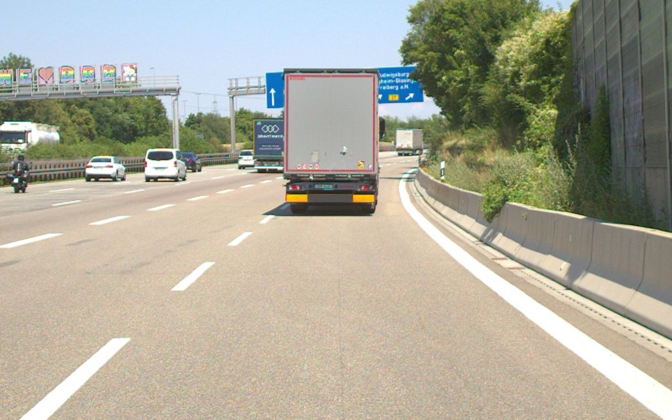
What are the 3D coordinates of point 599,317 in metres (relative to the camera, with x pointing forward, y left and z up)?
(18.31, -2.59, -1.05)

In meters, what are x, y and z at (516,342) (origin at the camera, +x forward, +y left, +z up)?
(15.62, -1.51, -1.11)

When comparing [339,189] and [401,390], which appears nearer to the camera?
[401,390]

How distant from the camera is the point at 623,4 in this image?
3505cm

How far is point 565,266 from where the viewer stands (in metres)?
24.4

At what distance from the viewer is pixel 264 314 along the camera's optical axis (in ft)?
60.3

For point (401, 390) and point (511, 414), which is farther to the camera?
point (401, 390)

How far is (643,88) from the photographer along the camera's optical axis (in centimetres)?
3098

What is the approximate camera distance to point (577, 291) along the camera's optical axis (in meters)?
21.8

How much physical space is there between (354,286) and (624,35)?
14425 mm

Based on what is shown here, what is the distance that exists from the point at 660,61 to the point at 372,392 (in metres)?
15.9

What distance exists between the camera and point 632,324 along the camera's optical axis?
1744cm

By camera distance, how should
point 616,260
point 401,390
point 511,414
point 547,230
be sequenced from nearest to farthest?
point 511,414 → point 401,390 → point 616,260 → point 547,230

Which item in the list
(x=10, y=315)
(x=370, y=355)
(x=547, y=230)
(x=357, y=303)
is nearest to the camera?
(x=370, y=355)

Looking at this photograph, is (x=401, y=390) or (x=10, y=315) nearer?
(x=401, y=390)

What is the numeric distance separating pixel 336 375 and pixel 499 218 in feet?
80.5

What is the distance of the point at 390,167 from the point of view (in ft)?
162

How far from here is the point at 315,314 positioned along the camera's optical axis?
60.3ft

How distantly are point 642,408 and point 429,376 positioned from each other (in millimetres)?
2078

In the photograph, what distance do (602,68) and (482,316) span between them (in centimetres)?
2574

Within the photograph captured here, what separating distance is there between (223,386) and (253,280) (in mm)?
10942

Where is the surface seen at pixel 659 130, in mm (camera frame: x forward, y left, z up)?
(27404, -4767, 1161)

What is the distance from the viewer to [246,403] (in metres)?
11.7
